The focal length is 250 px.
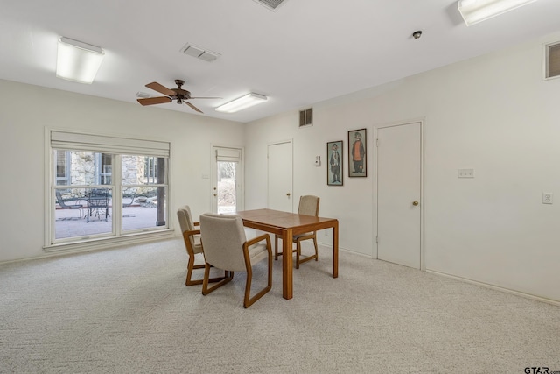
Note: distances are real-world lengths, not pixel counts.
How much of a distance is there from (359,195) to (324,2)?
2792mm

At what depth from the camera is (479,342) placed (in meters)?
1.91

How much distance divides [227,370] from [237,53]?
9.86ft

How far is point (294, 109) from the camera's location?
5090 mm

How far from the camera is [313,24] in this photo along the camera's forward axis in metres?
2.35

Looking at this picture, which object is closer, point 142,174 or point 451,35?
point 451,35

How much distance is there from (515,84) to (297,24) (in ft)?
7.93

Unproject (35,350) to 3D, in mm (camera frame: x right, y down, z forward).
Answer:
(-1789, 1197, 1824)

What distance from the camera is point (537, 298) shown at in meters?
2.55

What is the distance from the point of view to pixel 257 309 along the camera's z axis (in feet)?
7.83

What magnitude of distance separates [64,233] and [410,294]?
17.3 ft

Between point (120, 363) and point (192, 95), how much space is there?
377 cm

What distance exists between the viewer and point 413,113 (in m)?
3.44

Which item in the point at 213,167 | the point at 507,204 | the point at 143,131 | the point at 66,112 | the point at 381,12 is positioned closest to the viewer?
the point at 381,12

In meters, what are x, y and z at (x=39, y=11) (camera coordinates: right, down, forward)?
(-2.07, -1.51, 2.15)

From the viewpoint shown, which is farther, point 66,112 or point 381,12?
point 66,112

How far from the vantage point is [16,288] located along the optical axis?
2818mm

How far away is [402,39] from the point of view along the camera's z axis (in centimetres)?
258

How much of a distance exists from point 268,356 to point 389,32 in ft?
9.97

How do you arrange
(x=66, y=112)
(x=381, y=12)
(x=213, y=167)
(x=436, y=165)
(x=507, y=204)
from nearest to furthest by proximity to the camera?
(x=381, y=12), (x=507, y=204), (x=436, y=165), (x=66, y=112), (x=213, y=167)

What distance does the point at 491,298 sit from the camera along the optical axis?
8.57 feet

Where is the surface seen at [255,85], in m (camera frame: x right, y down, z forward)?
(-0.37, -1.56, 3.84)

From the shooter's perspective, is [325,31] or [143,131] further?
[143,131]
